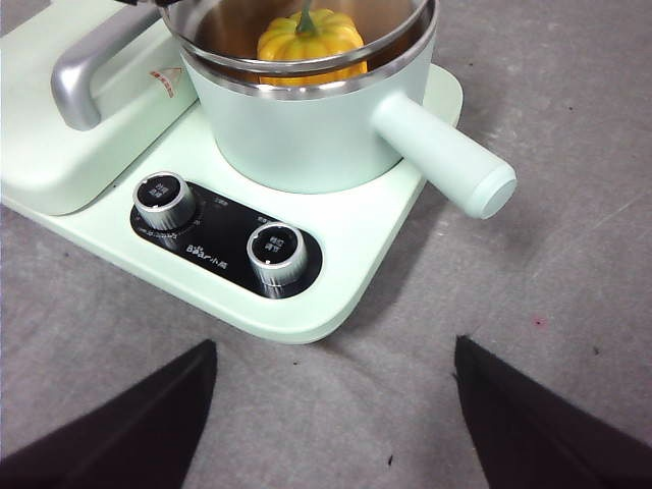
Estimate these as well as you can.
the glossy ribbed pumpkin depth from viewpoint	0.310 metres
the black knob panel range from camera	0.282 metres
depth reading for the spot at 51,357	0.309 metres
